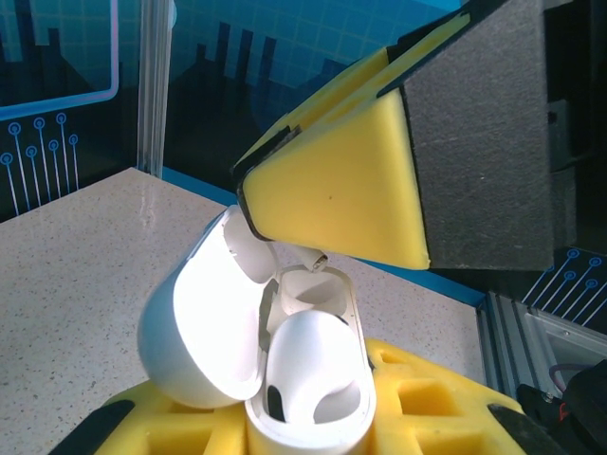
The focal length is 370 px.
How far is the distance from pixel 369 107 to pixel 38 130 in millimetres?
626

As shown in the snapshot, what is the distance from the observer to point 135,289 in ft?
1.573

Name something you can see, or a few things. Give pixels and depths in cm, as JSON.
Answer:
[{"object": "white charging case", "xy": [204, 322], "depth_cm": 5.4}]

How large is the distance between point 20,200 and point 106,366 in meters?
0.327

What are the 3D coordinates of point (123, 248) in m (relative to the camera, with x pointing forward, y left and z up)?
(0.537, 0.263, -0.032)

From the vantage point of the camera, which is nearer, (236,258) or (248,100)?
(236,258)

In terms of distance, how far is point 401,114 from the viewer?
62 mm

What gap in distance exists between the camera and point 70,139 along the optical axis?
59.0 cm

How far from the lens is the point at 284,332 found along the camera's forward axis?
63mm

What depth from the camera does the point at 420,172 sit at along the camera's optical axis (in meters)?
0.065

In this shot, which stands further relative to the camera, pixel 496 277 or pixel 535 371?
pixel 496 277

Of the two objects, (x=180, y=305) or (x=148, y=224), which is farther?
(x=148, y=224)

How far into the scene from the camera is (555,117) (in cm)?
7.6

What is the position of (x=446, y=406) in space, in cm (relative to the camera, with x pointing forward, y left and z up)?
(6.4, -2.5, -3.1)

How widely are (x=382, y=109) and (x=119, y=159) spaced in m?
0.758

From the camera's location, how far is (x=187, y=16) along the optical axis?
63.6 centimetres

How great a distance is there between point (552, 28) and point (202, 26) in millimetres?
675

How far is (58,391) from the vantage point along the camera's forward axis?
1.151 feet
